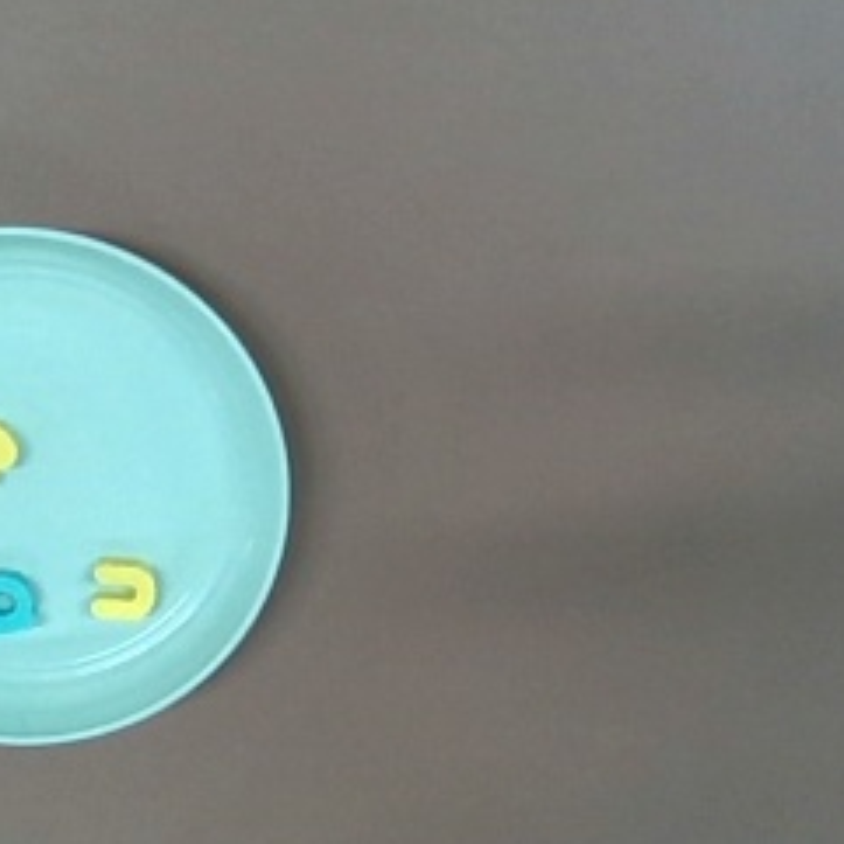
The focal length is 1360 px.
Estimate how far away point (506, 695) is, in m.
0.555
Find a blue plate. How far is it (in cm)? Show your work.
Pixel: (19, 457)
Opposite edges: (17, 229), (17, 740)
Apparent span = 740 - 229 = 511 px
Real span: about 19.7 cm
Distance from the camera = focal length * real span / apparent span = 1360 * 19.7 / 511 = 52.4 cm
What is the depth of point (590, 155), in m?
0.502
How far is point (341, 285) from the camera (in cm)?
51.0
